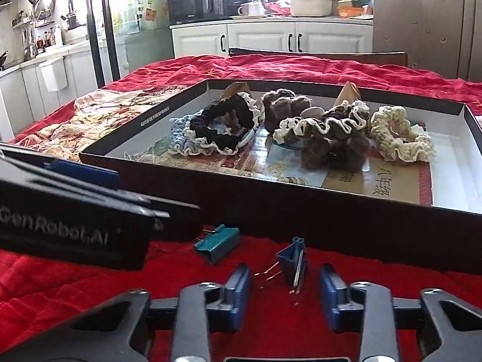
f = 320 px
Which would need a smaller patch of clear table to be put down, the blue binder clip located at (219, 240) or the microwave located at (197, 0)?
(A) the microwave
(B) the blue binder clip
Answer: (B) the blue binder clip
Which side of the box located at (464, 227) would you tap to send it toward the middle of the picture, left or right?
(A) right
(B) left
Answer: (A) right
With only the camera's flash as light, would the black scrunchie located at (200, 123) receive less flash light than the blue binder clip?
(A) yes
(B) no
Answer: (A) yes
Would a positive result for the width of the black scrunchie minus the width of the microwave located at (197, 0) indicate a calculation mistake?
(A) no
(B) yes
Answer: (B) yes
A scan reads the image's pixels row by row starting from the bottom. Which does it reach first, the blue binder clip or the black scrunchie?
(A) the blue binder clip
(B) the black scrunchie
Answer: (A) the blue binder clip
